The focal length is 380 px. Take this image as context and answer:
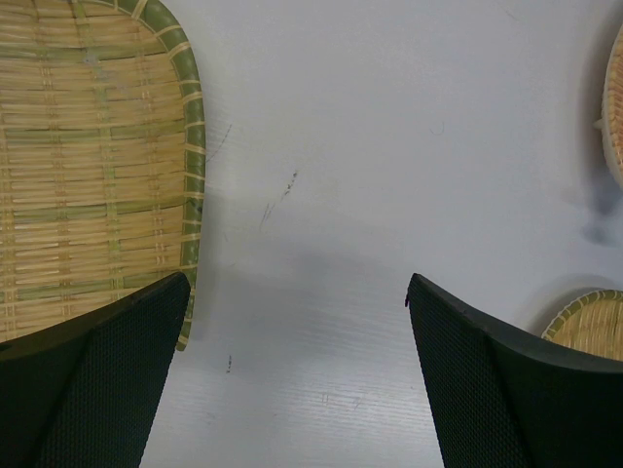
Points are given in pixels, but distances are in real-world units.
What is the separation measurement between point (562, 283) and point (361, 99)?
0.806ft

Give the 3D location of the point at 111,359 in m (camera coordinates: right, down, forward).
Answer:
(-0.049, 0.030, 0.092)

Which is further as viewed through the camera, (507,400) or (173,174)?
(173,174)

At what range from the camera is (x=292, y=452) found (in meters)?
0.28

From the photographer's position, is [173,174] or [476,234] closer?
[173,174]

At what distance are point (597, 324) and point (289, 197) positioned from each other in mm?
302

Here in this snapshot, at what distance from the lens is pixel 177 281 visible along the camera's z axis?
137 millimetres

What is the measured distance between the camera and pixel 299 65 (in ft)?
0.87

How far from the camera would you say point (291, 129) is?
0.27 metres

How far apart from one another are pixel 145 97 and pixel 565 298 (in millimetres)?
376

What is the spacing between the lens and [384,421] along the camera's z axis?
0.30 meters

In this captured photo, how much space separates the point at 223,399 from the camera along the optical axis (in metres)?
0.26

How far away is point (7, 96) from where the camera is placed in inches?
8.07

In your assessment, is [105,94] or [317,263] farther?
[317,263]

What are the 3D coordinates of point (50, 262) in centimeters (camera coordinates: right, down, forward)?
(-14.4, 1.4, 20.8)

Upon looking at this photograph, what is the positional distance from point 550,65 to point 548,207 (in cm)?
12.2

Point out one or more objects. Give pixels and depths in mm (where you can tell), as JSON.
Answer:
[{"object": "round green-rimmed bamboo tray", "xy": [594, 327], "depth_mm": 341}, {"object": "green-rimmed tan woven-bamboo tray", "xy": [97, 166], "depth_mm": 219}, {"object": "pale woven tray", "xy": [616, 107]}]

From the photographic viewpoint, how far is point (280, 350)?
27.0cm
